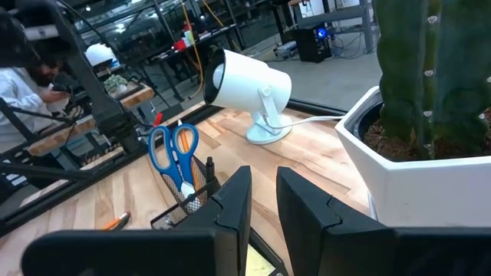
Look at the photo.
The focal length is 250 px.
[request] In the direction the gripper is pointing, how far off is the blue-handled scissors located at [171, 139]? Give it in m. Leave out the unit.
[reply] 0.238
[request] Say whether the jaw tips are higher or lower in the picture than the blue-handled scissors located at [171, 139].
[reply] lower
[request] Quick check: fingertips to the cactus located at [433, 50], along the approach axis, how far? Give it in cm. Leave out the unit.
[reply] 5.9
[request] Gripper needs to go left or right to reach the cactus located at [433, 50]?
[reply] right
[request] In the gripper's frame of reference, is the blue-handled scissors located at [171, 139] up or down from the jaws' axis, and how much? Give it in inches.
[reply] 2.9 down
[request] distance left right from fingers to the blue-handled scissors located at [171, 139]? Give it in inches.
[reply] 4.5 left
